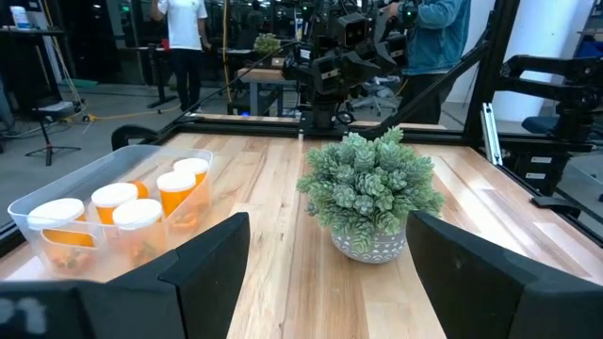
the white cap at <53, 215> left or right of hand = left
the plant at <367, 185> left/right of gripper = right
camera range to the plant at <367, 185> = 28.9 cm
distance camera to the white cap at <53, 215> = 29.7 cm
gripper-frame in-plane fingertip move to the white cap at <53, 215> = 25.8 cm left, then 8.5 cm down
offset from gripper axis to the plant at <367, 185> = 5.0 cm right, then 5.4 cm down
